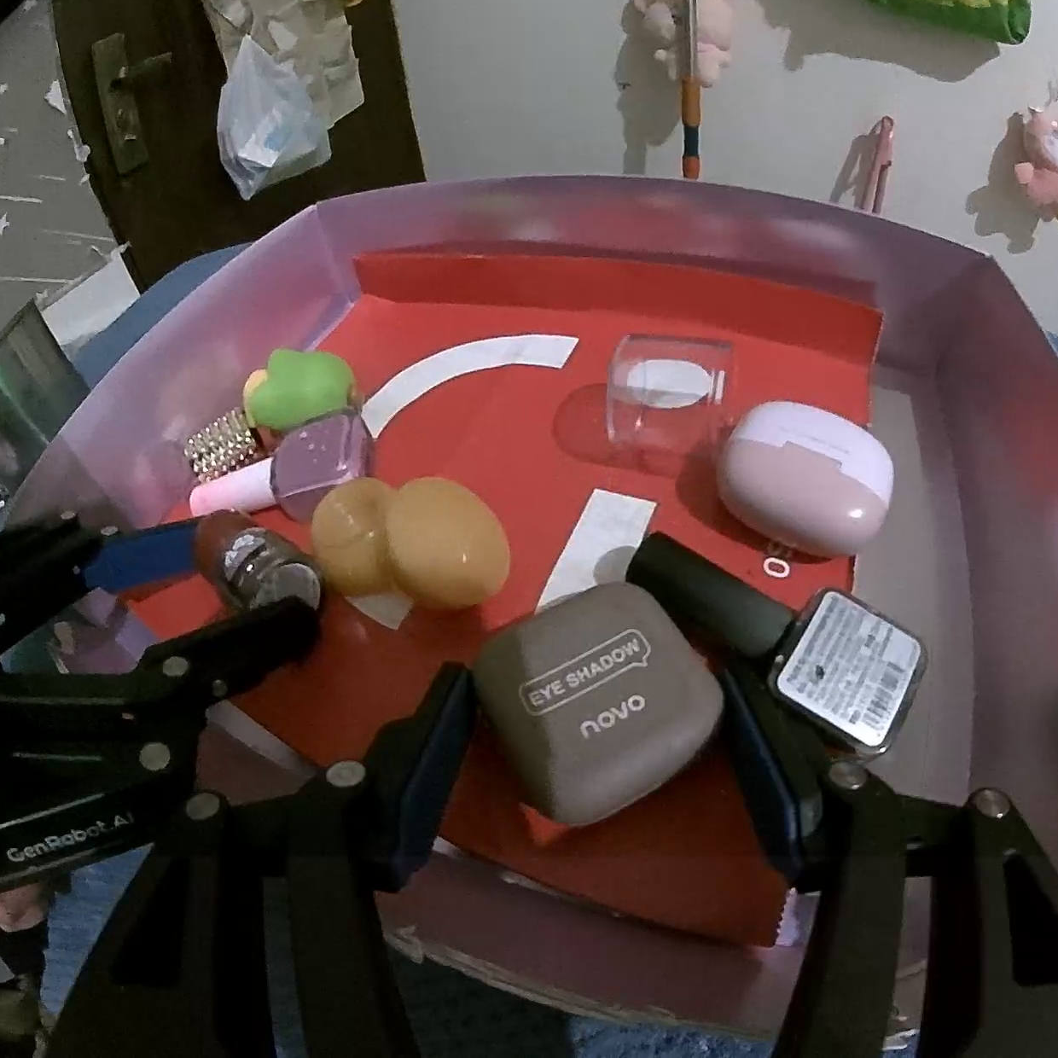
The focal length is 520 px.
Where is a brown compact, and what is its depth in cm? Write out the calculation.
Position in the image: (600, 701)
Opposite edges: (504, 747), (696, 653)
Size in pixels = sqrt((696 - 504)^2 + (747 - 653)^2) = 214 px
True size ≈ 4.6 cm
Depth = focal length * true size / size in pixels = 520 * 4.6 / 214 = 11.2 cm
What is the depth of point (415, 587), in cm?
13.0
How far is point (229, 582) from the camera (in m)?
0.122
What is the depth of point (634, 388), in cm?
18.9
